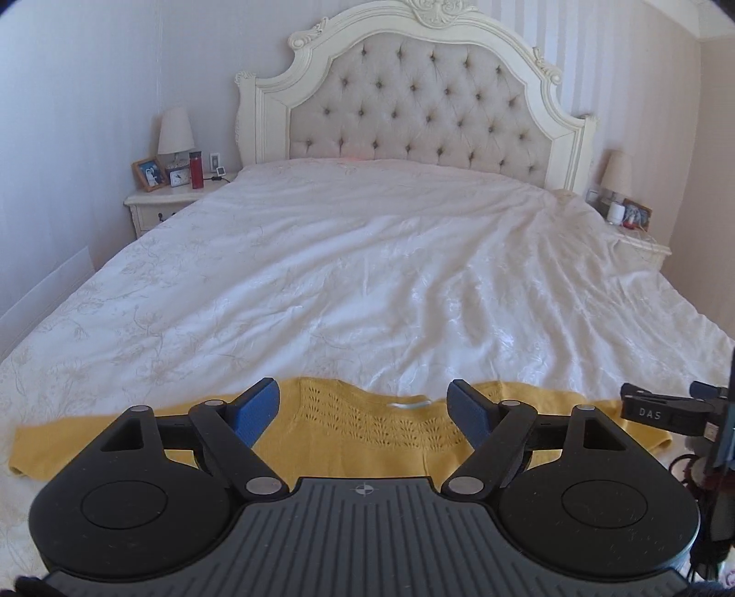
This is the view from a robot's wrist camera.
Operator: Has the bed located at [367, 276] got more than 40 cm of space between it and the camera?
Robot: yes
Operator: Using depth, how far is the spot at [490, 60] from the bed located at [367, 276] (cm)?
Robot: 135.0 cm
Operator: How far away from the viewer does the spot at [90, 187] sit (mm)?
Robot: It's roughly 1103 mm from the lens.
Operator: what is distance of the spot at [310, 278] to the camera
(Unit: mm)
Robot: It's about 683 mm away.
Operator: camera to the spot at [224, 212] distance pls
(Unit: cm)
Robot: Approximately 89.5 cm.
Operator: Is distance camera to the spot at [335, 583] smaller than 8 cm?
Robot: yes
